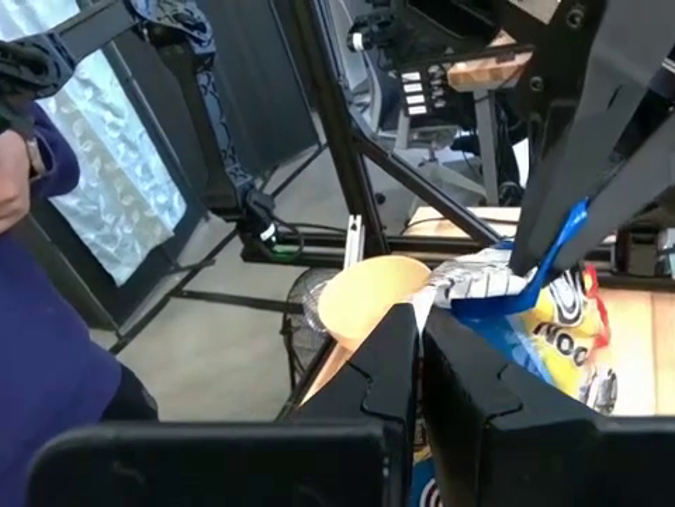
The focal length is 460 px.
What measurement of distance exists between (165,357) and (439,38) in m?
2.17

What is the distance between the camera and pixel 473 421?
6.3 cm

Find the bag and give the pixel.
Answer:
(558, 338)

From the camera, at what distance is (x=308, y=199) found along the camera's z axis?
301.0 centimetres

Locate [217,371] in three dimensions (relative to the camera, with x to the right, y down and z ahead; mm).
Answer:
(-485, 479, 1925)

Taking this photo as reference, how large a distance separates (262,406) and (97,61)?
1.92 metres

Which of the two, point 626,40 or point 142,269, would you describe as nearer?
point 626,40

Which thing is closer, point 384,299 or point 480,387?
point 480,387

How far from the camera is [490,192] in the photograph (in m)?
1.70

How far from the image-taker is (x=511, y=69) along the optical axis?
1436 mm

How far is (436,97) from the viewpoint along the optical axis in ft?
5.55

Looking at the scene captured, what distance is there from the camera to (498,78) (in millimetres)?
1470

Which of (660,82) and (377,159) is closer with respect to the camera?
(660,82)

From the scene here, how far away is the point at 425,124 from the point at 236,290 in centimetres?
126.1

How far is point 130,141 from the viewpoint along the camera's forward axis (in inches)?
99.87

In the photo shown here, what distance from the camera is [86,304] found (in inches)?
88.18

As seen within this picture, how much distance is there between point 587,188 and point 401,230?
2.426 feet

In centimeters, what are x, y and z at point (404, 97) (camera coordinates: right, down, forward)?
(26.0, -59.9, 174.1)
